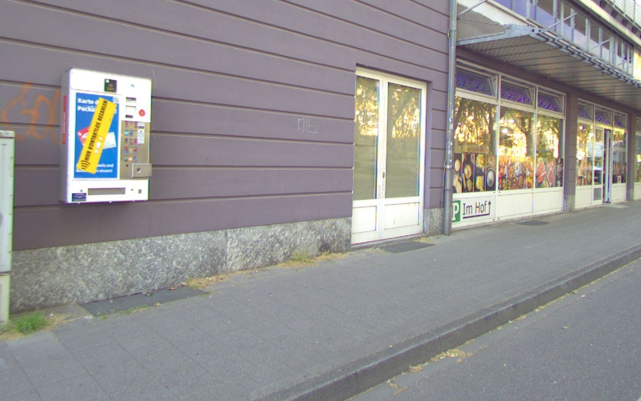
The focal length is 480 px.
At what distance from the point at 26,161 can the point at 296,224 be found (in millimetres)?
3026

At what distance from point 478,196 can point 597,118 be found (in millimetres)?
7506

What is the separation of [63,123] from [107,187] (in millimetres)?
624

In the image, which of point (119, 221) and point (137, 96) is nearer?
point (137, 96)

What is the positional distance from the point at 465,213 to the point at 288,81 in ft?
15.9

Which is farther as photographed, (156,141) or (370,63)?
(370,63)

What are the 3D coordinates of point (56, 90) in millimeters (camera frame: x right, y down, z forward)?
(-2146, -859, 3791)

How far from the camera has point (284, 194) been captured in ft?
18.7

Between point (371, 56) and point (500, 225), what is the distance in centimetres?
464

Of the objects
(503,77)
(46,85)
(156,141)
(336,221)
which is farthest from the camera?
(503,77)

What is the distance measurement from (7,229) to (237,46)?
278cm

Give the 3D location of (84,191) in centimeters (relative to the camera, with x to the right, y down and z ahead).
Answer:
(-187, -7, 376)

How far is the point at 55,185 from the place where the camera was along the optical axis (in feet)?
12.7

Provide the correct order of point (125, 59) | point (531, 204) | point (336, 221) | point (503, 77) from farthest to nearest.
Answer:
point (531, 204) > point (503, 77) > point (336, 221) > point (125, 59)

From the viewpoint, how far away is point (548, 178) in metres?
12.1

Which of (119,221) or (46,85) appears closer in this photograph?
(46,85)

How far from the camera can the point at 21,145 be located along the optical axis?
3670 millimetres

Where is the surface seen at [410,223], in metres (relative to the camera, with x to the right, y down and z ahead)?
(1.43, 0.35, 7.83)

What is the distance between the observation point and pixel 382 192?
7279mm

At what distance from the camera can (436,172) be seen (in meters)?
8.05

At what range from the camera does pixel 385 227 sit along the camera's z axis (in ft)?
24.2

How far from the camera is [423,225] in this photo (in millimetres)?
8092

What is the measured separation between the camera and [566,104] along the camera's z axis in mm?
12747
